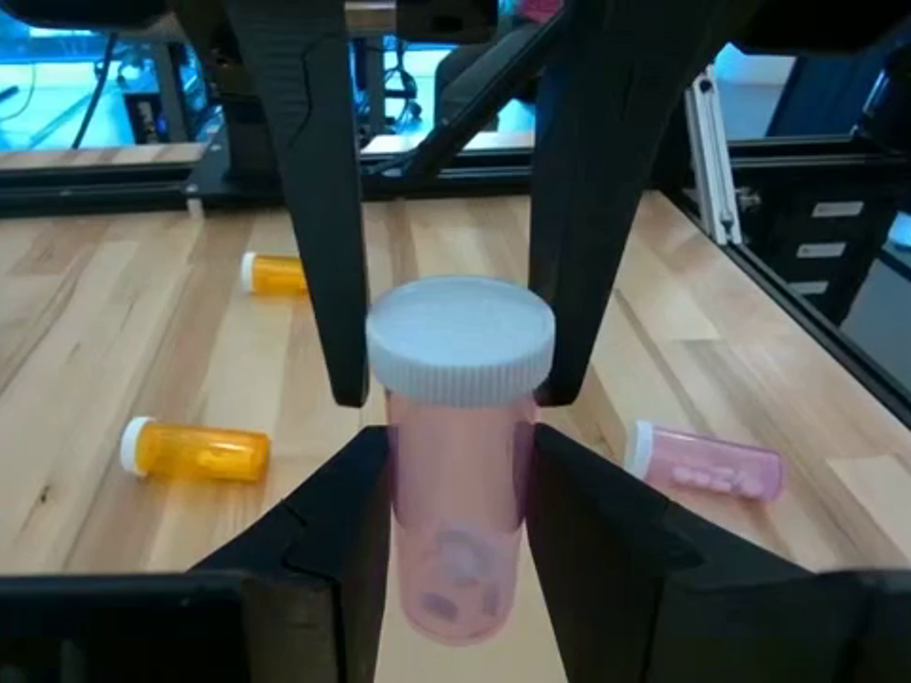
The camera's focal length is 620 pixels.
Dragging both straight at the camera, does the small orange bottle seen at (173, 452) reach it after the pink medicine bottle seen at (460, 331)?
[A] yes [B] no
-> A
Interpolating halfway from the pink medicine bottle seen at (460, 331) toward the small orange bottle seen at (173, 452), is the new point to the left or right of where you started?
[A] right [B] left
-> B
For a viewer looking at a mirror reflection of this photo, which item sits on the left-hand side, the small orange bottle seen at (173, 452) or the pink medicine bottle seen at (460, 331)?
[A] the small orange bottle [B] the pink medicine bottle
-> B
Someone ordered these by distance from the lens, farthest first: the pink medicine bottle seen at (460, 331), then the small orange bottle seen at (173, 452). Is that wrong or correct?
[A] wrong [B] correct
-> A
